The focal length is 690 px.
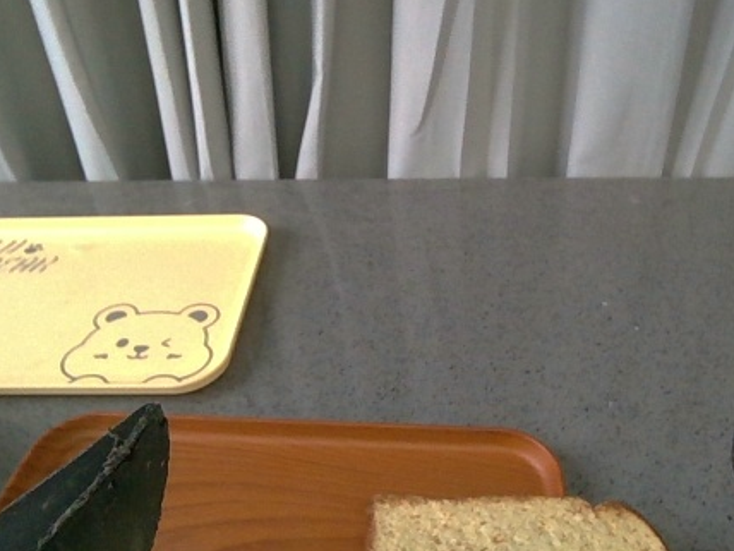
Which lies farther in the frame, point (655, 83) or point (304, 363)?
point (655, 83)

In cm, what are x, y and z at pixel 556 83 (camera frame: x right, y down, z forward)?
(18.3, -18.5, 64.9)

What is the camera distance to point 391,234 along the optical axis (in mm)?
615

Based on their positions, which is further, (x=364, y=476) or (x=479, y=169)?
(x=479, y=169)

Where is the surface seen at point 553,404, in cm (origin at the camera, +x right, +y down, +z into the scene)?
(11.9, 8.2, 43.1)

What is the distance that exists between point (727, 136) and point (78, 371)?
0.600 metres

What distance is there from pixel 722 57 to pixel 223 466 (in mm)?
533

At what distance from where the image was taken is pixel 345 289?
1.790ft

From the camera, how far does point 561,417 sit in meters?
0.421

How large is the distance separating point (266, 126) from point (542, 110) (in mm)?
272

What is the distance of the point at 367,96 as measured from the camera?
2.199ft

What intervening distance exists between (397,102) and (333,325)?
0.253 meters

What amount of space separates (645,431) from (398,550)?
7.78 inches

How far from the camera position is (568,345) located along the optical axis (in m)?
0.479

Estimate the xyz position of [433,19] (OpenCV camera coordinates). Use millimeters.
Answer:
(57, -221, 585)

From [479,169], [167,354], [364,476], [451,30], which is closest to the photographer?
[364,476]

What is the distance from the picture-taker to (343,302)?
53.0 cm

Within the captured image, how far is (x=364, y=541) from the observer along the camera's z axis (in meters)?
0.353

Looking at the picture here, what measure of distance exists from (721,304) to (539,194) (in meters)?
0.214

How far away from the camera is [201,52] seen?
2.088ft

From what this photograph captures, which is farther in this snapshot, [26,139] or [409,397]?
[26,139]

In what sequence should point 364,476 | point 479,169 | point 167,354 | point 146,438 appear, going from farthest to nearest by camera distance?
point 479,169, point 167,354, point 364,476, point 146,438

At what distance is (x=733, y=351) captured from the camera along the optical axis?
1.527ft
